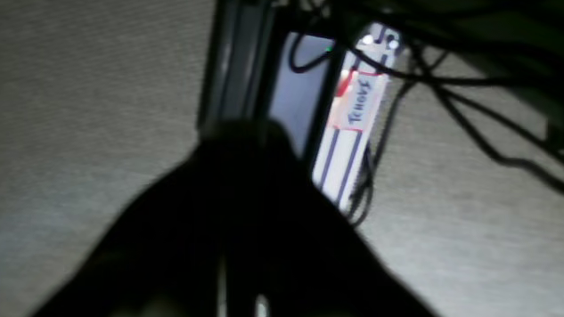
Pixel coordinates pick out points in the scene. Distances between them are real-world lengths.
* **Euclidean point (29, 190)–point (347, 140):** 45.3 cm
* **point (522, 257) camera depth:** 86.6 cm
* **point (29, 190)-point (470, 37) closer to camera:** Point (470, 37)
